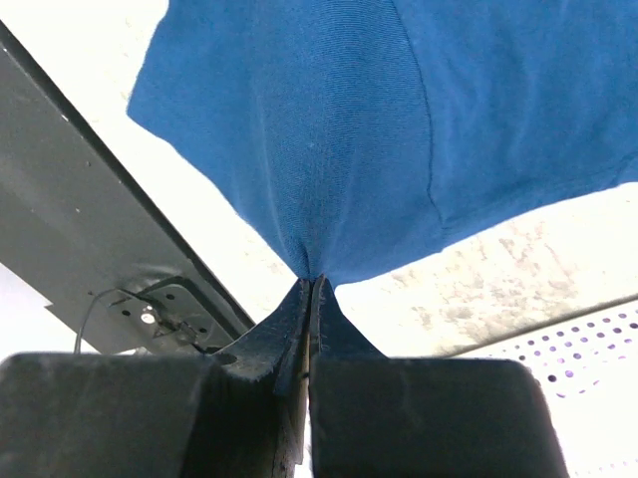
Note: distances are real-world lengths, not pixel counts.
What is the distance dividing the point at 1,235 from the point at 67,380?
290 millimetres

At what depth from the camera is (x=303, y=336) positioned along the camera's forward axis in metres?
0.094

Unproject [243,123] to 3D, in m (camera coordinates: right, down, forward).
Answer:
(-0.043, -0.058, 0.201)

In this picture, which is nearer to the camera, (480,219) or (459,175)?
(459,175)

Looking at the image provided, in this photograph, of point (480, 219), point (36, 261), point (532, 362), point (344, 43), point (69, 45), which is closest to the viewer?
point (344, 43)

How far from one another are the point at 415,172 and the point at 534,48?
0.081 meters

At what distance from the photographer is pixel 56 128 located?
21.1 cm

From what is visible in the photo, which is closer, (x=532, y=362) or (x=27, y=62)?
(x=27, y=62)

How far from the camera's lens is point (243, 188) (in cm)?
21.4

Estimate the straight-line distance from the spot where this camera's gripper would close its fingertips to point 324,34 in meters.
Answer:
0.104

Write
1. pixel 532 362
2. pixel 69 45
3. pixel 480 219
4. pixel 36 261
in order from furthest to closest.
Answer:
1. pixel 532 362
2. pixel 36 261
3. pixel 480 219
4. pixel 69 45

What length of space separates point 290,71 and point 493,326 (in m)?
0.259

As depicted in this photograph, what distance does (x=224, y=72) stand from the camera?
0.190 meters

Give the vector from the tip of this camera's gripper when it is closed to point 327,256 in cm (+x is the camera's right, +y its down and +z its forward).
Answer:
(0.6, -1.1, 1.3)

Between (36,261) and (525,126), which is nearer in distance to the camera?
(525,126)

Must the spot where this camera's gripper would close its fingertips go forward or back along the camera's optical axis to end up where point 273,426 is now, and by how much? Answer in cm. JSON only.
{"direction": "back", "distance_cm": 9.1}

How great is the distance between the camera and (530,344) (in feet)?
0.995

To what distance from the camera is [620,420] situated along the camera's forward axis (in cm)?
34.4

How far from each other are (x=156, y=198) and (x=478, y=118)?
19.3 centimetres

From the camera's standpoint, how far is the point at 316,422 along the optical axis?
1.20 inches

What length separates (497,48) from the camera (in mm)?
186

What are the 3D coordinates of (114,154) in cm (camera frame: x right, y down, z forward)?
(-12.2, -4.7, 22.3)

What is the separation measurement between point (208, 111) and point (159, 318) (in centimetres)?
17.1

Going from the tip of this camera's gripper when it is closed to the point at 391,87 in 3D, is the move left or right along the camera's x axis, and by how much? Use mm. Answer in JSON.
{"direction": "right", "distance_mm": 35}

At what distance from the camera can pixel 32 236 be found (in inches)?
9.96

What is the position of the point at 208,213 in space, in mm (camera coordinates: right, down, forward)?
(-75, -15, 249)

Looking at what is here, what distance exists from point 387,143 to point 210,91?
0.093 metres
